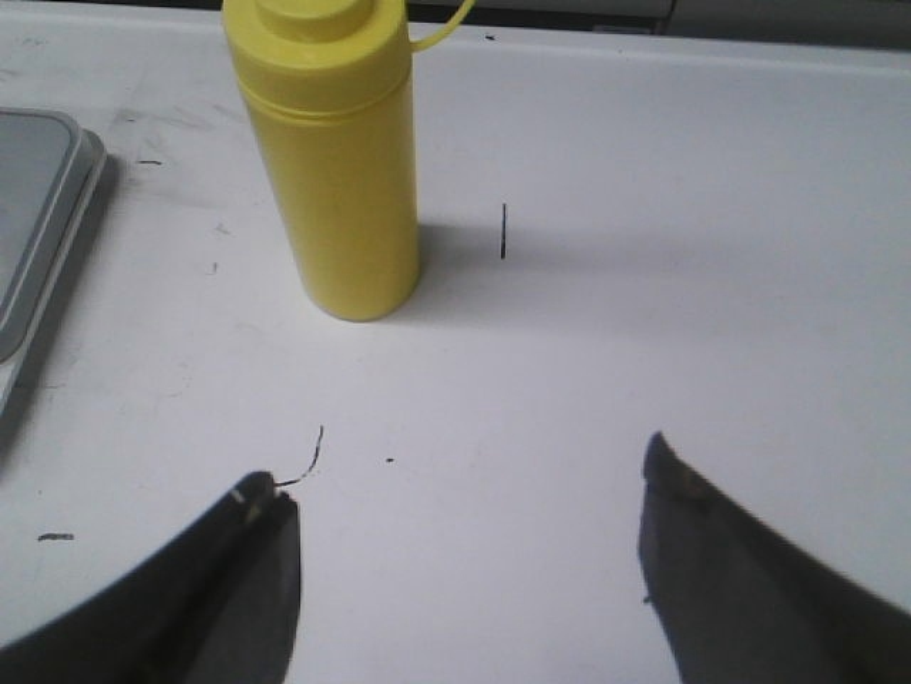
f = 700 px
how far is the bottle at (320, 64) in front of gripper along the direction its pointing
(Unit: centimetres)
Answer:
13.8 cm forward.
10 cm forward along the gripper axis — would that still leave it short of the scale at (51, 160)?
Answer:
Yes
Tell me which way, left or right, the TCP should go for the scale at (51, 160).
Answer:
The scale at (51, 160)? left.
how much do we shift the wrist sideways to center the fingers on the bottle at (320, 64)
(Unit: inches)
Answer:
Close to 1.8 in to the left.
